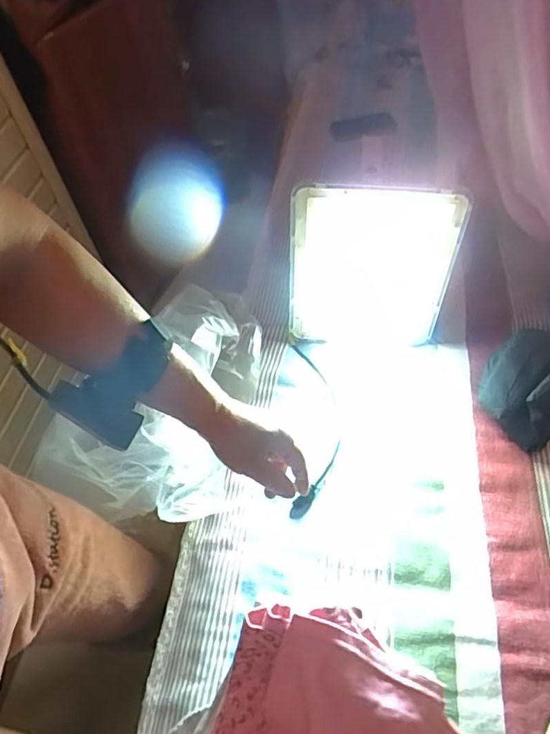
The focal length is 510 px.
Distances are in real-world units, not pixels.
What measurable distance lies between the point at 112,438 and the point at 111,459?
13.5 cm

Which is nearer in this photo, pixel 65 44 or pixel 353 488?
pixel 353 488

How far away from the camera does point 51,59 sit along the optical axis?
3.925 ft

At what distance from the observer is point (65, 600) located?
1.781ft

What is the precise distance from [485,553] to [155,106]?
1.277 metres

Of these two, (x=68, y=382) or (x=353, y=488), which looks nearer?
(x=68, y=382)

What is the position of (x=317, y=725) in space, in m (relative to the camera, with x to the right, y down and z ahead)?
(0.037, 0.312, 0.442)

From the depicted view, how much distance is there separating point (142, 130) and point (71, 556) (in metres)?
1.135

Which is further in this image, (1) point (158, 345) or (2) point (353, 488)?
(2) point (353, 488)

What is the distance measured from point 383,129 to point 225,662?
1.260 m

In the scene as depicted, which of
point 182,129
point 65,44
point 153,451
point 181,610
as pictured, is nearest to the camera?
point 153,451

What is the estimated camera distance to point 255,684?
0.469 m

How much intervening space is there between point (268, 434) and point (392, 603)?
0.921ft

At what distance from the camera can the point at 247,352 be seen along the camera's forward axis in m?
0.771

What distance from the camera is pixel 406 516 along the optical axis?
0.645m

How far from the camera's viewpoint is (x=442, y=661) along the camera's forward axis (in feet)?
1.775

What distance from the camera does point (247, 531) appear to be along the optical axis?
25.55 inches

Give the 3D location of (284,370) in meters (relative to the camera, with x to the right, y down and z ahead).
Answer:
(0.016, 0.005, 0.801)

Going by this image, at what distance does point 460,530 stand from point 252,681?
31.0cm

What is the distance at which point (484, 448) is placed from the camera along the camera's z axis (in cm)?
68.8

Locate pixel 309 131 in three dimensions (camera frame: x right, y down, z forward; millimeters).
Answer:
(100, -674, 1460)

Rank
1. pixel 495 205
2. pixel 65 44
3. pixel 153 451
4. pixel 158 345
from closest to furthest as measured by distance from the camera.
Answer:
pixel 158 345
pixel 153 451
pixel 495 205
pixel 65 44

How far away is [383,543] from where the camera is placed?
2.058 feet
